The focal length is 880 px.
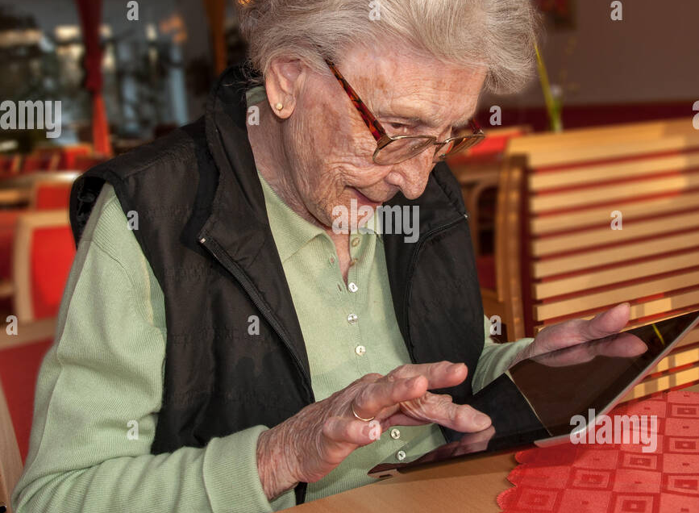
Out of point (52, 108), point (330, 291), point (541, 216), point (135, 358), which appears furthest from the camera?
point (52, 108)

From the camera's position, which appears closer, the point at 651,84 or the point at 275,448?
the point at 275,448

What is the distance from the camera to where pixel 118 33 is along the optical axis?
35.2 ft

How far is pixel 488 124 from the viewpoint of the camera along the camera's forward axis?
8.63m

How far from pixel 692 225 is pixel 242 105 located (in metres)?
1.14

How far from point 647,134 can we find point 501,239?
651 millimetres

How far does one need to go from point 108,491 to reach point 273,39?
0.64 m

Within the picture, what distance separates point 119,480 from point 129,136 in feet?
34.3

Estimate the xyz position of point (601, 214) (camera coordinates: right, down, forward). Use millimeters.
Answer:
(546, -90, 1889)

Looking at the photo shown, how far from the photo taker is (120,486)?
1.02 m

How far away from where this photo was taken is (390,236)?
1435 millimetres

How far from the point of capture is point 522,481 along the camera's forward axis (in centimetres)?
93

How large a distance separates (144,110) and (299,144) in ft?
33.6

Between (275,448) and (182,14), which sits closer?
(275,448)

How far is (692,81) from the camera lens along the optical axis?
6.13 meters

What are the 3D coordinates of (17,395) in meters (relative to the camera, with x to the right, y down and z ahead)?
(-0.48, 0.20, 1.29)

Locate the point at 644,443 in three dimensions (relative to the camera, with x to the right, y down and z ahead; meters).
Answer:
(0.34, 0.22, 1.00)

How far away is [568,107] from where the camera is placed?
7374mm

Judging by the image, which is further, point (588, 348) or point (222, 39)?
point (222, 39)

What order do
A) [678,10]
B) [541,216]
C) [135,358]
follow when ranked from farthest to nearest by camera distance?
[678,10], [541,216], [135,358]

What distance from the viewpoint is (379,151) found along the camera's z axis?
1181 mm

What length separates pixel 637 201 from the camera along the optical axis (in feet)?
6.38

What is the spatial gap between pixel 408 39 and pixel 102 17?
10.3 metres
